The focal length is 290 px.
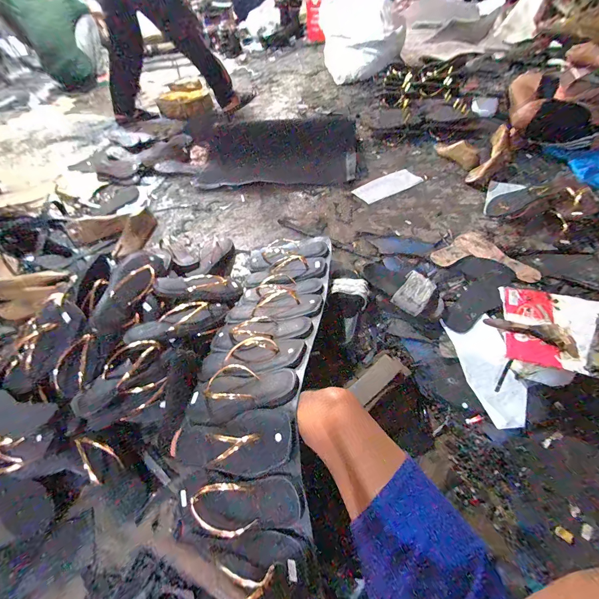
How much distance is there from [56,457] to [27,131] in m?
2.221

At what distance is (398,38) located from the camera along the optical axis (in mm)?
1968

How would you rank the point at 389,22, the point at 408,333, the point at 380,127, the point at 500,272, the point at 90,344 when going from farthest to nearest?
the point at 389,22 > the point at 380,127 > the point at 500,272 > the point at 408,333 > the point at 90,344

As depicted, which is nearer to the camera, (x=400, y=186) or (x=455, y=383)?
(x=455, y=383)

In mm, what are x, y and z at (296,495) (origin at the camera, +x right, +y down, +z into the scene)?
(-5, 296, 444)

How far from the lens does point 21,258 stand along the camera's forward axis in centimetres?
105.4

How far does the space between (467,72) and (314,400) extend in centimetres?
192.4

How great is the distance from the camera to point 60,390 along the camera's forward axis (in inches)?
24.00

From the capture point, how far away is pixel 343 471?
16.65 inches

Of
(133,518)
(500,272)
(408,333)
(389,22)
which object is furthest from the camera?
(389,22)

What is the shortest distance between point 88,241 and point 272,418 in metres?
1.006

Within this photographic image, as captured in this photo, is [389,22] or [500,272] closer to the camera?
[500,272]

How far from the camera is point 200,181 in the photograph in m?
1.364

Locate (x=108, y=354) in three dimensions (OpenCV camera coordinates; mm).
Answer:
(-431, 124, 665)

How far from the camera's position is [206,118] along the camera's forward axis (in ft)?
5.902

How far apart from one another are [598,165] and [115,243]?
1843 mm

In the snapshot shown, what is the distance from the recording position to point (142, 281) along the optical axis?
75.9 cm

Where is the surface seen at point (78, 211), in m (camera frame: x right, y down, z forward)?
(-0.963, -0.383, 1.286)

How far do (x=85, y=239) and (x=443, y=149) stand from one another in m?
1.485

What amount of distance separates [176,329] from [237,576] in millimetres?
500

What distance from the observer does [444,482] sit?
576 mm

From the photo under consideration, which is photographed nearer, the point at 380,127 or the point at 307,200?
the point at 307,200

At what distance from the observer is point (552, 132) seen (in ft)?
3.929
